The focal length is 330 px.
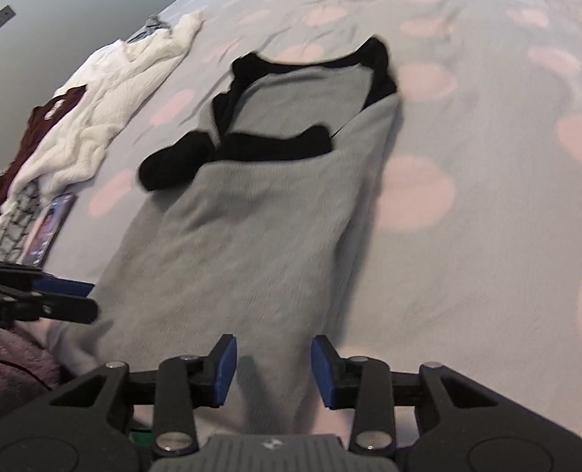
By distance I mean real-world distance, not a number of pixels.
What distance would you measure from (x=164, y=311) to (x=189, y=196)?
91 millimetres

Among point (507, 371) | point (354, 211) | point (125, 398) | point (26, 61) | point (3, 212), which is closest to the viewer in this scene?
point (125, 398)

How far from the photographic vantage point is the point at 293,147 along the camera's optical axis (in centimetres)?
25.0

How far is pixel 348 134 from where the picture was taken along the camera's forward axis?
25.1 centimetres

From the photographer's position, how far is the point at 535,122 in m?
0.230

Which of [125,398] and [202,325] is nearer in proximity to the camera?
[125,398]

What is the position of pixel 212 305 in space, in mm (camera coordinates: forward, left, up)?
(186, 44, -39)

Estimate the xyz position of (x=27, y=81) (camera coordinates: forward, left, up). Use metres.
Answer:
(1.245, 1.352, 0.845)

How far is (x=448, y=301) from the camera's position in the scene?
0.604 ft

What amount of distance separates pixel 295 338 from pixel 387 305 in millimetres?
69

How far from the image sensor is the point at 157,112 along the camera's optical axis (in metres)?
0.447

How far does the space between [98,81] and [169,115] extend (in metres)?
0.218

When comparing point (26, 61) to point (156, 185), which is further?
point (26, 61)

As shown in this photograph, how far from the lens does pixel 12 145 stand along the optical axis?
124.9 cm

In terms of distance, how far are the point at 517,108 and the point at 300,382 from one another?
0.292 meters

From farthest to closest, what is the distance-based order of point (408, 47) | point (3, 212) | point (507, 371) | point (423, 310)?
point (3, 212) > point (408, 47) > point (423, 310) > point (507, 371)

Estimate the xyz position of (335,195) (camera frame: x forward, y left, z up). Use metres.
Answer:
(0.213, -0.028, 0.026)

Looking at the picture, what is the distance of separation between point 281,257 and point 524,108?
261 mm

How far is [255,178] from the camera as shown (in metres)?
0.238

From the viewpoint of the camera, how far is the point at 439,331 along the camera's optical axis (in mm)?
177

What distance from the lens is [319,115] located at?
1.024 ft

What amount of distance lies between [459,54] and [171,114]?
14.63 inches

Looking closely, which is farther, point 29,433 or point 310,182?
point 310,182
